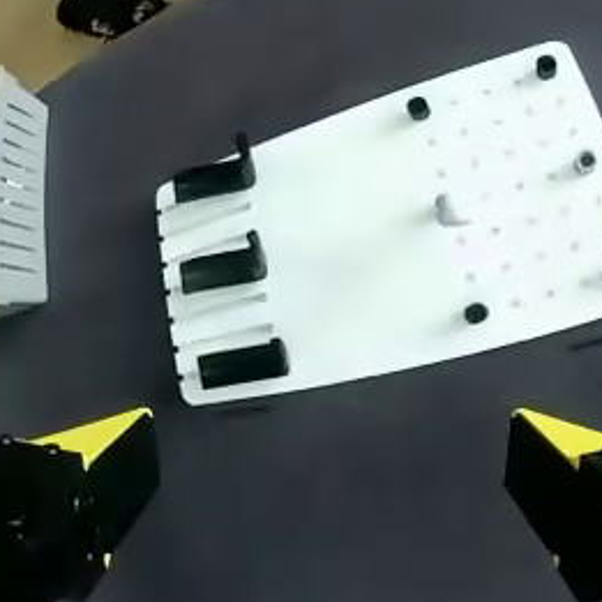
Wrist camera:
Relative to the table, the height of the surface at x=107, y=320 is 0.000 meters.
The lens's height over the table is 0.268 meters.
